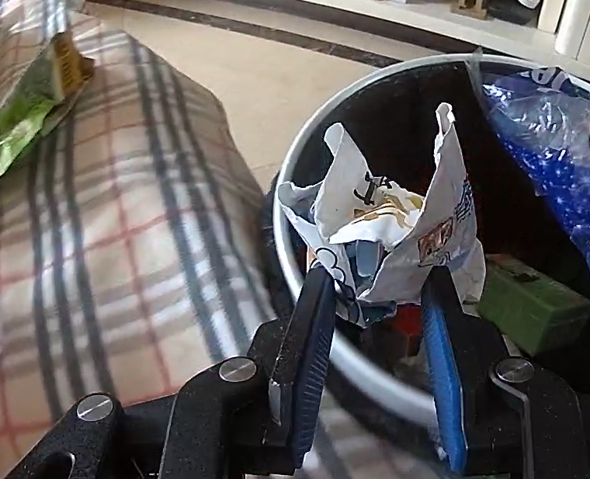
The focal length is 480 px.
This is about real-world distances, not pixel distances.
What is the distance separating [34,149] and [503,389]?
28.2 cm

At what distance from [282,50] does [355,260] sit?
1083 mm

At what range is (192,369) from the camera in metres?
0.185

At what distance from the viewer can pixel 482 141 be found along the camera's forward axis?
0.898 feet

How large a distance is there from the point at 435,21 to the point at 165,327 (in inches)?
38.54

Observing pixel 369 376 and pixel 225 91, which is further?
pixel 225 91

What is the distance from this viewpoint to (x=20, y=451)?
0.548 feet

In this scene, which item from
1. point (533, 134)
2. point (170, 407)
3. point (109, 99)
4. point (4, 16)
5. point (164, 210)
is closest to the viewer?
point (170, 407)

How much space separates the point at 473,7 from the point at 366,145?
899 mm

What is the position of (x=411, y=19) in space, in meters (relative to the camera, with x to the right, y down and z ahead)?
(0.255, -0.492, 0.969)

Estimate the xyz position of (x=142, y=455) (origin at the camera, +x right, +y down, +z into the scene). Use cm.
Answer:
(-2.7, 3.7, 7.3)

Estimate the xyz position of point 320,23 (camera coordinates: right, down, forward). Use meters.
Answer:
(0.054, -0.544, 1.128)

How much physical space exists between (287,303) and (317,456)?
68mm

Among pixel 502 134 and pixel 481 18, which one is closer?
pixel 502 134

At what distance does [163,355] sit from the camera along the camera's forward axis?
0.191 meters

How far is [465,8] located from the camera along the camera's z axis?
94.0cm

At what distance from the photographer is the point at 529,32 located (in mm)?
889

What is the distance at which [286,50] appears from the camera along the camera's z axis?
109.1cm

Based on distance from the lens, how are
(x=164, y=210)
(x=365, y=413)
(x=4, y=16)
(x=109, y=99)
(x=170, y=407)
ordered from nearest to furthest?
(x=170, y=407)
(x=365, y=413)
(x=164, y=210)
(x=109, y=99)
(x=4, y=16)

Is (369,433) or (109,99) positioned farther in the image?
(109,99)

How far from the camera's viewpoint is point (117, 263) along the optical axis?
8.36 inches

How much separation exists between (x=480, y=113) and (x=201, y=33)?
42.35 inches

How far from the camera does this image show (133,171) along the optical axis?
0.777 feet
